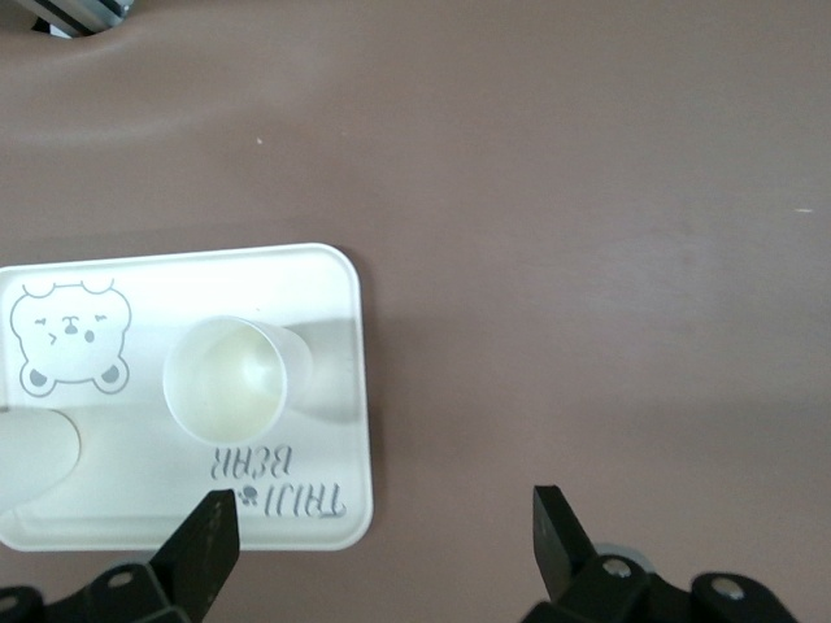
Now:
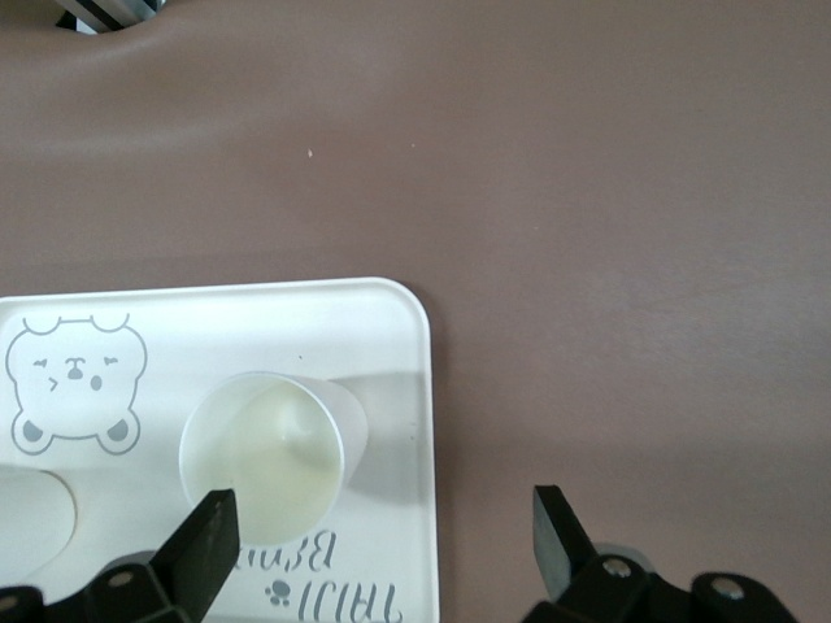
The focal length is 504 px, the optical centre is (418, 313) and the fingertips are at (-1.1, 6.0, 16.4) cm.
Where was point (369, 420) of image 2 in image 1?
[314, 357]
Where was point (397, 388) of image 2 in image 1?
[336, 332]
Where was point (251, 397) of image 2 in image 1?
[217, 339]
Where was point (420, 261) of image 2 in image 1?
[351, 229]
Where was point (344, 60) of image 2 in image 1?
[285, 61]
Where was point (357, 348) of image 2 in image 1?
[302, 300]
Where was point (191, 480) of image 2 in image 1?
[173, 412]
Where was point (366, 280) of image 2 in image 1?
[308, 246]
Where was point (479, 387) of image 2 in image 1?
[401, 330]
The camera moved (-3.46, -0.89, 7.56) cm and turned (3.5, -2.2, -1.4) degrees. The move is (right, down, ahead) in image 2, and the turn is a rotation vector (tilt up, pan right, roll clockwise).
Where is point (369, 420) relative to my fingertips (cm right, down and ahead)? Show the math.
Same point in image 1: (314, 357)
Lens distortion: small
Corrected for the turn = (314, 357) rotated by (-3.5, 2.2, 1.4) degrees = (332, 385)
Shift in x = 332 − 369 = -37 px
Pixels from centre = 332 − 418 = -86 px
Depth = (focal length × move right − pixels from centre × move ahead) ÷ shift = (504 × (-3.46) − (-86) × 7.56) ÷ (-37) = (-1743.84 − (-650.16)) ÷ (-37) = -1093.68 ÷ (-37) = 29.6 cm
Right of the camera = (x − centre x) × depth ÷ focal length = (369 − 418) × 29.6 ÷ 504 = -2.9 cm
Down from the camera = (y − centre y) × depth ÷ focal length = (420 − 313) × 29.6 ÷ 504 = 6.3 cm
Offset = (right, down, depth) − fingertips = (-2.9, 6.3, 29.6) − (-1.1, 6.0, 16.4) = (-1.8, 0.3, 13.2) cm
If I closed now, would that point be between the fingertips? no
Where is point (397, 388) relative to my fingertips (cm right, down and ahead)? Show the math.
Same point in image 1: (336, 332)
Lens distortion: small
Corrected for the turn = (336, 332) rotated by (-3.5, 2.2, 1.4) degrees = (355, 361)
Shift in x = 355 − 397 = -42 px
Pixels from centre = 355 − 418 = -63 px
Depth = (focal length × move right − pixels from centre × move ahead) ÷ shift = (504 × (-3.46) − (-63) × 7.56) ÷ (-42) = (-1743.84 − (-476.28)) ÷ (-42) = -1267.56 ÷ (-42) = 30.2 cm
Right of the camera = (x − centre x) × depth ÷ focal length = (397 − 418) × 30.2 ÷ 504 = -1.3 cm
Down from the camera = (y − centre y) × depth ÷ focal length = (388 − 313) × 30.2 ÷ 504 = 4.5 cm
Offset = (right, down, depth) − fingertips = (-1.3, 4.5, 30.2) − (-1.1, 6.0, 16.4) = (-0.2, -1.5, 13.8) cm
If I closed now, would that point be between the fingertips? no
